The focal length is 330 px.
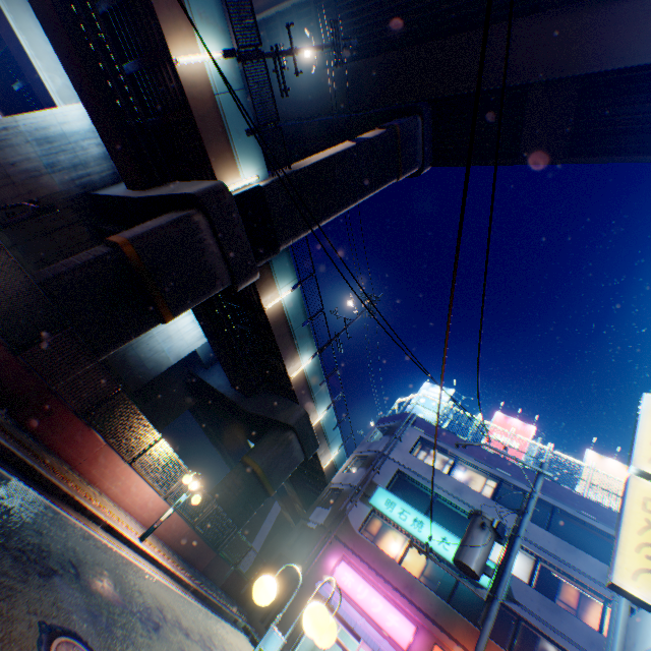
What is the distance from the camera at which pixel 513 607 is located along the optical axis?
50.2 feet

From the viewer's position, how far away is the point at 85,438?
964cm

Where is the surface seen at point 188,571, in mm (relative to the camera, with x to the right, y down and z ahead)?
(-5480, 9840, 13039)

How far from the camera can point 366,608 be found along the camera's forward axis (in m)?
16.3

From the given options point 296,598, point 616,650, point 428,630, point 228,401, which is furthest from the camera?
point 228,401

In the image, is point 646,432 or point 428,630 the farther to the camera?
point 428,630

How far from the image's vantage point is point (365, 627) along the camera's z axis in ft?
51.5

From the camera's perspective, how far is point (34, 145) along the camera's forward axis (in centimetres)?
1502

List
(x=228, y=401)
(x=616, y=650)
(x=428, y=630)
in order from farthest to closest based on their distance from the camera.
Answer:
(x=228, y=401) → (x=428, y=630) → (x=616, y=650)

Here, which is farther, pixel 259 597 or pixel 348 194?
pixel 348 194

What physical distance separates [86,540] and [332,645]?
17.6m

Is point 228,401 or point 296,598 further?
point 228,401

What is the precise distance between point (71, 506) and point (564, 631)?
66.1ft

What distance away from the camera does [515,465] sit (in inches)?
803

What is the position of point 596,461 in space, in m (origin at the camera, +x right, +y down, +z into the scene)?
(17.80, 8.92, 21.38)

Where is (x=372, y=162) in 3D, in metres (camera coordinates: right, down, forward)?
(2.72, -9.38, 18.70)

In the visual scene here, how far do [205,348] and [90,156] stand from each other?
13.6m

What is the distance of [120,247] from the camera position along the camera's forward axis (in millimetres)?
10453

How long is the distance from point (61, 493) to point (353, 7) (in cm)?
2917

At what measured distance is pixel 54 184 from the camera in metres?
15.9

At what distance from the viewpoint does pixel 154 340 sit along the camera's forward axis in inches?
854

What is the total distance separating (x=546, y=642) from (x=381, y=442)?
39.5 feet

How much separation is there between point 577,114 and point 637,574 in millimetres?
20868
